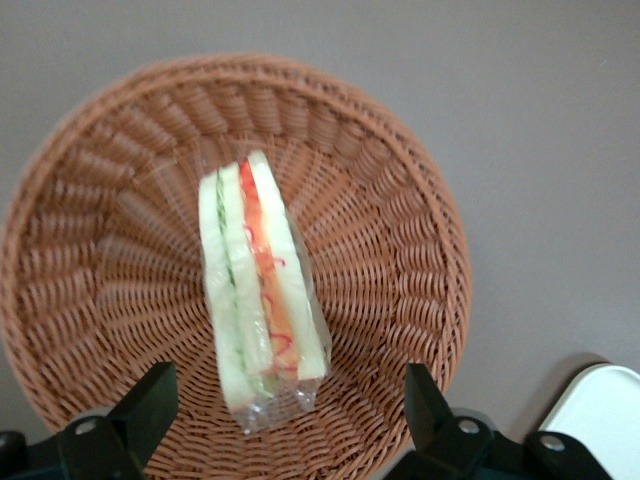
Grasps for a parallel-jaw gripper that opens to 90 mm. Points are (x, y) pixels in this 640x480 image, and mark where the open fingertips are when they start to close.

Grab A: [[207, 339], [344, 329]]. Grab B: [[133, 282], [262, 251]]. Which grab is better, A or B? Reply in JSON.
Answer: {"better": "A", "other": "finger_hits_object"}

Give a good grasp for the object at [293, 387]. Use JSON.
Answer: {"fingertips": [[190, 287], [324, 255]]}

